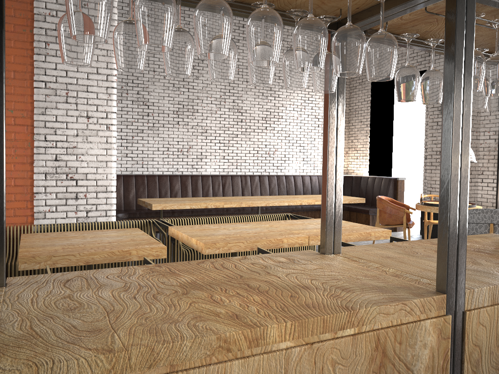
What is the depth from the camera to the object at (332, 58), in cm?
159.7
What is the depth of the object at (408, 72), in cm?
178.7
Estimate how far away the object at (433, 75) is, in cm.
185.4
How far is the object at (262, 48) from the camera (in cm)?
147.7
